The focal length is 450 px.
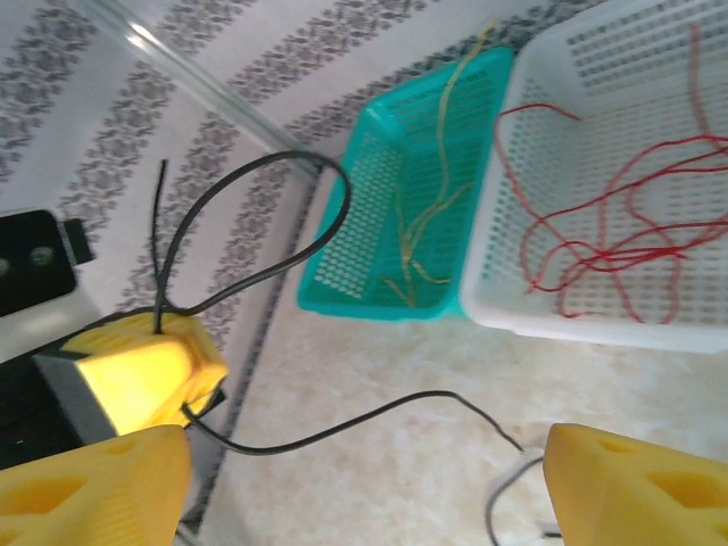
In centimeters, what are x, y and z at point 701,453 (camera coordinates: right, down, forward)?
(26.1, 13.6, 34.4)

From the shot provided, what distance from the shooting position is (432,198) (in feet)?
2.15

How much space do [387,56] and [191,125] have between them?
0.38 meters

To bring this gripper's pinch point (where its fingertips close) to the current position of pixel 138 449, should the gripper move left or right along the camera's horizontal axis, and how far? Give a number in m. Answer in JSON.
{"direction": "left", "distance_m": 0.040}

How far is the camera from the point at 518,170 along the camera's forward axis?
0.48 meters

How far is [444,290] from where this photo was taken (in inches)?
22.62

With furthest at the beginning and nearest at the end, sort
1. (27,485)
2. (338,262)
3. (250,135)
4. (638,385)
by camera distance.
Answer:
(250,135)
(338,262)
(638,385)
(27,485)

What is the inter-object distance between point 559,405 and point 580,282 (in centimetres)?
12.6

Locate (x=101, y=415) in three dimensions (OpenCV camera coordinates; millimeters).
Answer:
(-95, 50, 161)

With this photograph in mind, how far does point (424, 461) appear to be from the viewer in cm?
50.1

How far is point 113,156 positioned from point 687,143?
0.78m

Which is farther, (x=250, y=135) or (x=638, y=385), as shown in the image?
(x=250, y=135)

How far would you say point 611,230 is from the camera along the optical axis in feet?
1.49

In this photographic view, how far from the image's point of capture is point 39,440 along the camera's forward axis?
0.18 metres

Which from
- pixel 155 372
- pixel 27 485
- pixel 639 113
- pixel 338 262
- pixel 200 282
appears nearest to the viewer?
pixel 27 485

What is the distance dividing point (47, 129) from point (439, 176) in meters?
0.58

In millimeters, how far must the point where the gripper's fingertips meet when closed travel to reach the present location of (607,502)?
44

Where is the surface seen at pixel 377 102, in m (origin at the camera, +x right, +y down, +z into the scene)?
(0.019, -0.267, 0.682)

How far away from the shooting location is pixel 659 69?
0.47 m

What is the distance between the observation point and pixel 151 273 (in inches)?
29.74

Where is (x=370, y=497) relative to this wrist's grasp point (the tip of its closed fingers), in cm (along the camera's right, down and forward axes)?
(0.6, 22.6, 43.7)

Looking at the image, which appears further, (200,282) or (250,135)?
(250,135)

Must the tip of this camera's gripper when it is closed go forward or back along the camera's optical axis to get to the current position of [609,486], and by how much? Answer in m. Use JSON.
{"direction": "back", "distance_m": 0.022}

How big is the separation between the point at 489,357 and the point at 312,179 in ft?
2.02

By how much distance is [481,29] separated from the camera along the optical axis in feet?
1.88

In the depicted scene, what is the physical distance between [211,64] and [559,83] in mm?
579

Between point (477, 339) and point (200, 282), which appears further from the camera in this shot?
point (200, 282)
